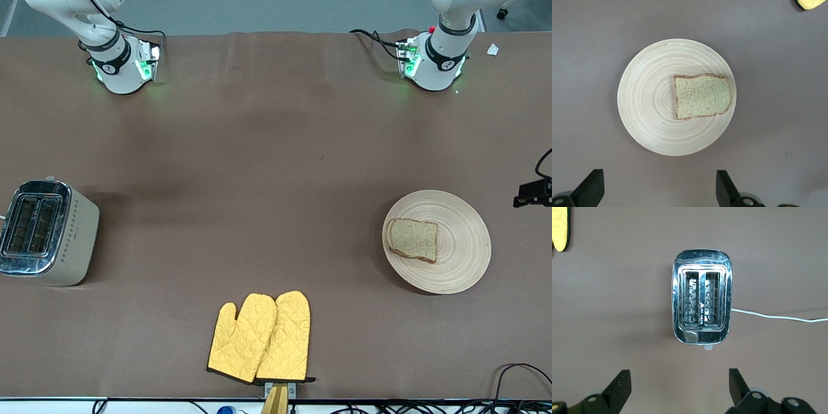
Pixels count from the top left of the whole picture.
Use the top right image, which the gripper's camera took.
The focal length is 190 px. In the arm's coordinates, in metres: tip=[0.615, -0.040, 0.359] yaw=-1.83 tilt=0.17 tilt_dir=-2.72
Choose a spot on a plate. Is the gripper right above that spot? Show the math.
Plate: at (651, 102)
Where the gripper would land: (653, 104)
Offset right in the image ≈ -0.007 m
Offset up in the image ≈ 0.006 m
Image right, in the arm's axes = (cos(yaw), sin(yaw)) = (cos(-1.83), sin(-1.83)) = (-0.256, -0.967)
Image up, in the arm's axes = (-sin(yaw), cos(yaw)) = (0.967, -0.256)
Move = offset right · image right + offset up · image up = -0.007 · (-0.256, -0.967) + 0.006 · (0.967, -0.256) = (0.008, 0.005) m
Target = tip + move = (0.615, -0.040) + (0.008, 0.005) = (0.623, -0.035) m
Length of the move = √(0.008² + 0.005²) = 0.009 m
Lined up (within 0.02 m)? 0.009 < 0.02, so yes
